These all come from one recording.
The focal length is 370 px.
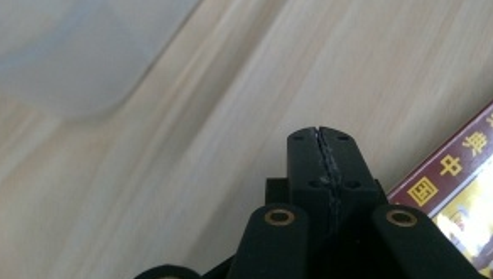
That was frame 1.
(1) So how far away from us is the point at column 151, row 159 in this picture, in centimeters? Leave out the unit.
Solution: 13
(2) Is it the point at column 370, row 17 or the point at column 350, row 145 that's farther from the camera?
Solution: point at column 370, row 17
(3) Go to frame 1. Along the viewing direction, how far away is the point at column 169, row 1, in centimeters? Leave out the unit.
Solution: 12
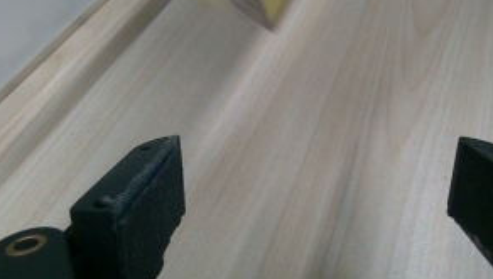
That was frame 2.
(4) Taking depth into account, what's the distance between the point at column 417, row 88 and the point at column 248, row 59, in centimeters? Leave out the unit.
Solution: 9
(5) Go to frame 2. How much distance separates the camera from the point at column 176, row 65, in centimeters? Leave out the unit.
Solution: 19
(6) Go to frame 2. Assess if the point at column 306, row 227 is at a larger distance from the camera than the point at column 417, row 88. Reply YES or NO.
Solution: NO
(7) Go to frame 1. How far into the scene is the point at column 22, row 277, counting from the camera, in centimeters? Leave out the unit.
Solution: 12
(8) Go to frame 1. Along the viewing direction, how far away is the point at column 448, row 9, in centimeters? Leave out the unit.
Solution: 14
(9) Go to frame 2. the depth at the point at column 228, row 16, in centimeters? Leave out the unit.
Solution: 21
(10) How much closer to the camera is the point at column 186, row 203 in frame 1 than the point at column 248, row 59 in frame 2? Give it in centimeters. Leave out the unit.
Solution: 6
